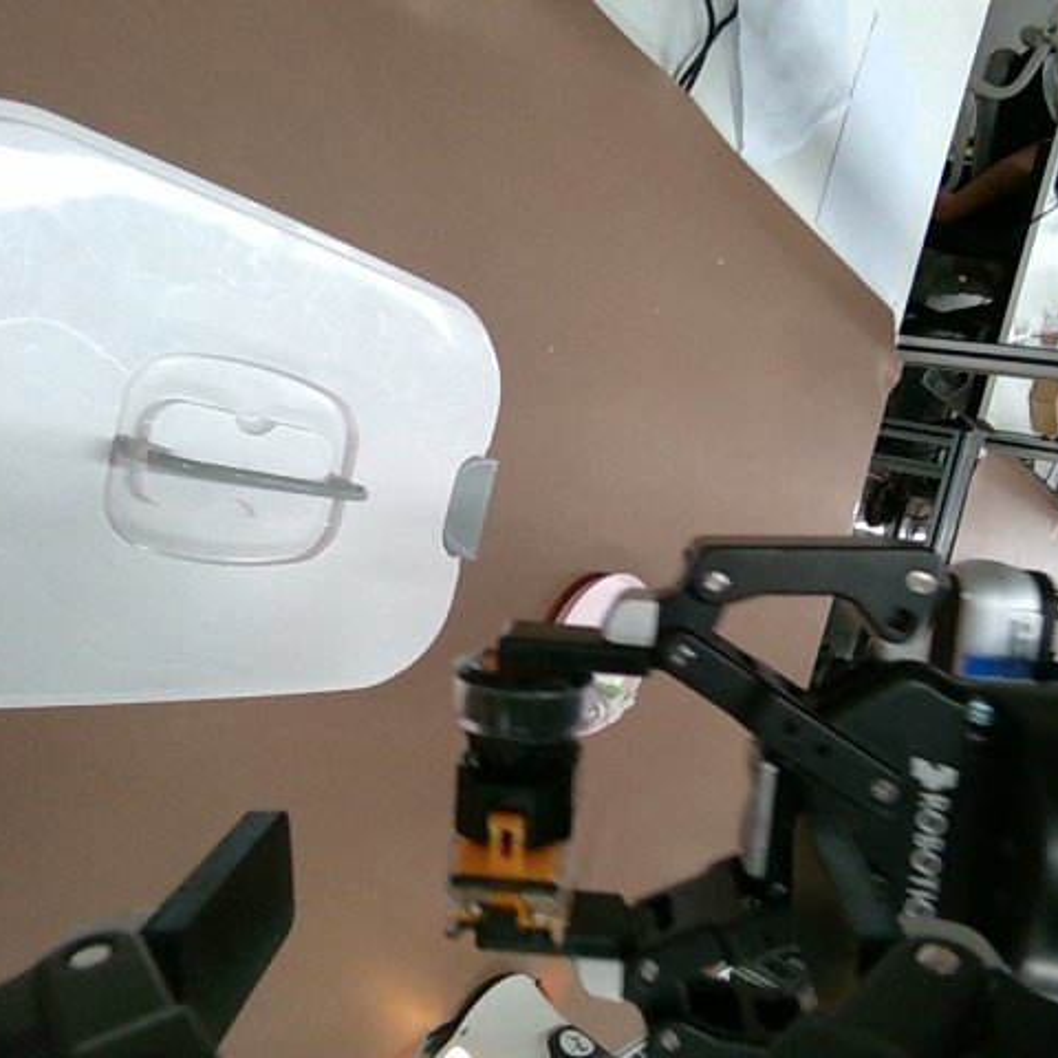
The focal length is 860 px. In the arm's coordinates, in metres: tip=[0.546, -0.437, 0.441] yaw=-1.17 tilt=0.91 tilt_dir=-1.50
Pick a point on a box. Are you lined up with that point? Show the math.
Box: at (16, 552)
Where the gripper would land, going straight down: (4, 547)
Gap right in the image ~ 0.004 m
Gap up in the image ~ -0.004 m
Image right, in the arm's axes = (cos(yaw), sin(yaw)) = (cos(-1.17), sin(-1.17)) = (0.390, -0.921)
Image up, in the arm's axes = (-sin(yaw), cos(yaw)) = (0.921, 0.390)
Move = gap right * image right + gap up * image up = 0.004 * (0.390, -0.921) + (-0.004) * (0.921, 0.390) = (-0.002, -0.005) m
Target = tip + move = (0.546, -0.437) + (-0.002, -0.005) = (0.544, -0.442) m
Length of the move = sqrt((-0.002)**2 + (-0.005)**2) = 0.005 m
Lined up (within 0.02 m)? 0.005 < 0.02, so yes
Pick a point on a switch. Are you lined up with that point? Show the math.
Switch: at (516, 805)
Where the gripper would land, going straight down: (4, 547)
Gap right in the image ~ 0.021 m
Gap up in the image ~ -0.013 m
Image right, in the arm's axes = (cos(yaw), sin(yaw)) = (cos(-1.17), sin(-1.17)) = (0.390, -0.921)
Image up, in the arm's axes = (-sin(yaw), cos(yaw)) = (0.921, 0.390)
Move = gap right * image right + gap up * image up = 0.021 * (0.390, -0.921) + (-0.013) * (0.921, 0.390) = (-0.004, -0.024) m
Target = tip + move = (0.546, -0.437) + (-0.004, -0.024) = (0.542, -0.461) m
Length of the move = sqrt((-0.004)**2 + (-0.024)**2) = 0.024 m
Lined up (within 0.02 m)? 0.024 >= 0.02, so no
